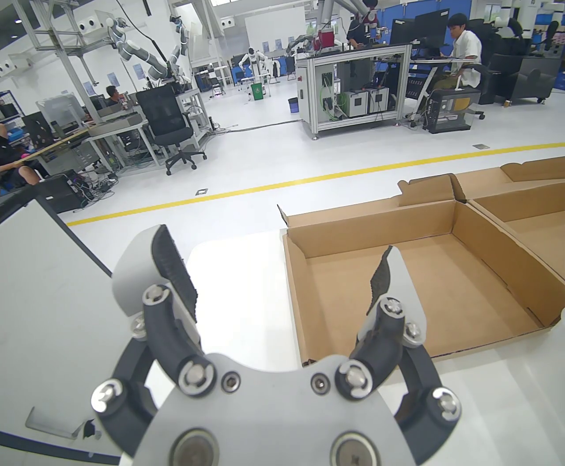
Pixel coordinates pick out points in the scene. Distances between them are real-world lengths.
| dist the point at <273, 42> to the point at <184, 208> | 5.6 metres. |
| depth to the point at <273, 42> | 5.2 metres. |
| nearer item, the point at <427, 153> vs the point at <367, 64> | The point at <427, 153>. |
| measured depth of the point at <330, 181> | 2.1 metres. |
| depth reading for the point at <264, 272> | 0.4 metres. |
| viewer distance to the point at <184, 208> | 2.2 metres. |
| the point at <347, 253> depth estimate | 0.4 metres. |
